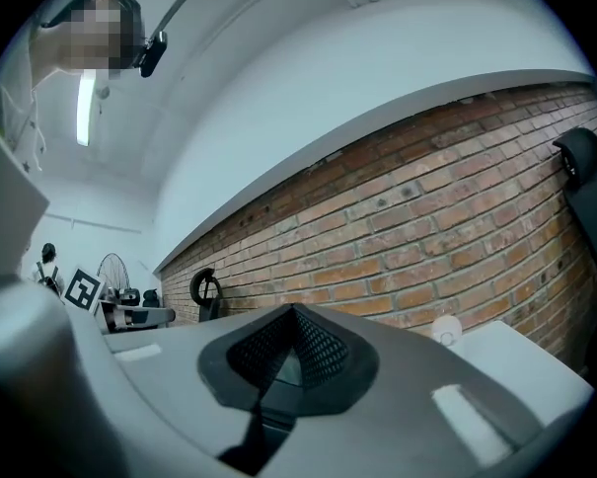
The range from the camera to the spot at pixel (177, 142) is 1.318 meters.
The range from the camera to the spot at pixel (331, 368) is 0.067 meters.
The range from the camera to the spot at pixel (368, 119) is 0.340 meters.
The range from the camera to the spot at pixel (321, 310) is 0.098 meters.
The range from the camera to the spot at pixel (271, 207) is 0.651 meters.
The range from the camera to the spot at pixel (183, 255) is 1.240 meters.
